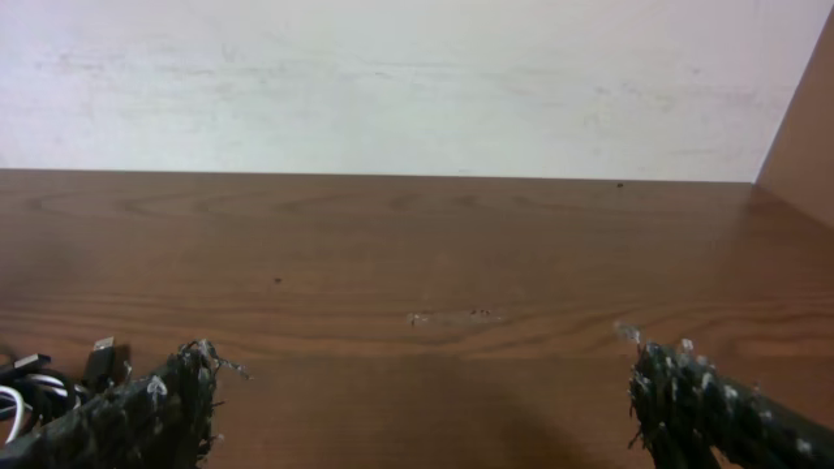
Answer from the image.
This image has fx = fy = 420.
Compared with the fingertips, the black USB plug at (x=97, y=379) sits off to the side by 0.21 m left.
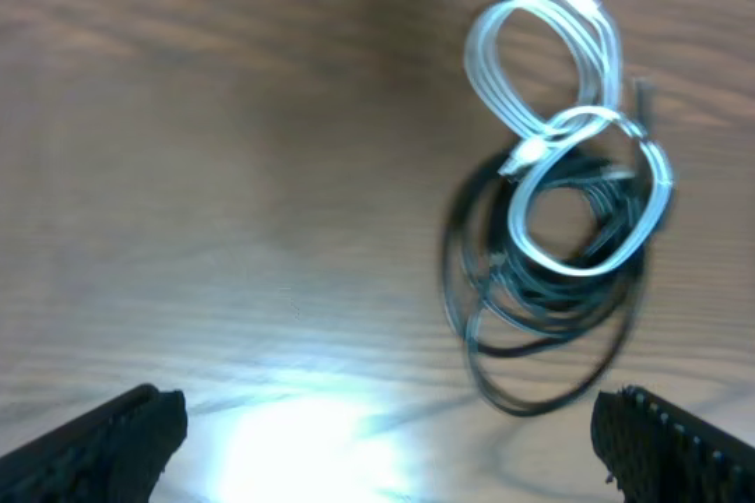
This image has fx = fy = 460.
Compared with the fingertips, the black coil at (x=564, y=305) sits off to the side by 0.11 m right.
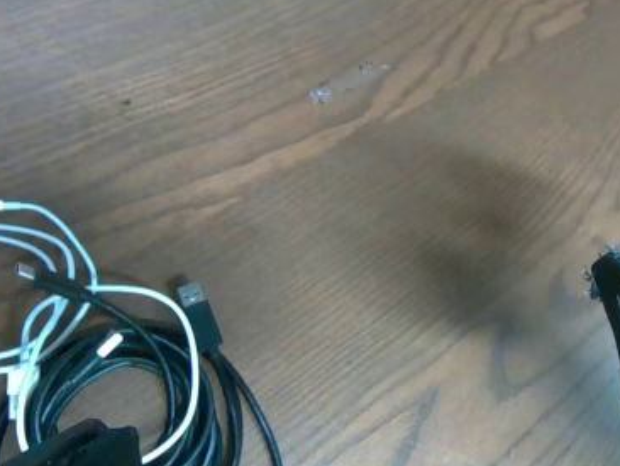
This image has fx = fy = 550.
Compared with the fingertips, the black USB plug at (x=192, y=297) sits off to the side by 0.11 m left.
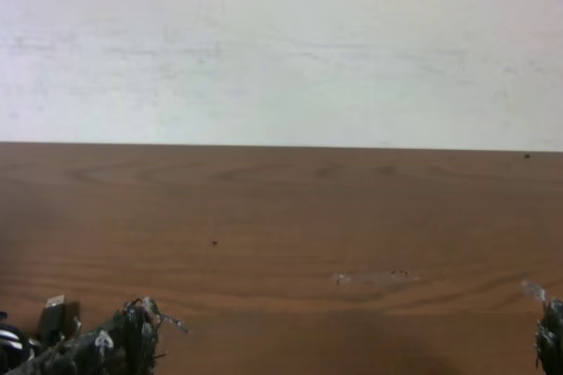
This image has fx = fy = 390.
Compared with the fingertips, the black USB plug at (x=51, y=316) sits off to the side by 0.22 m left.
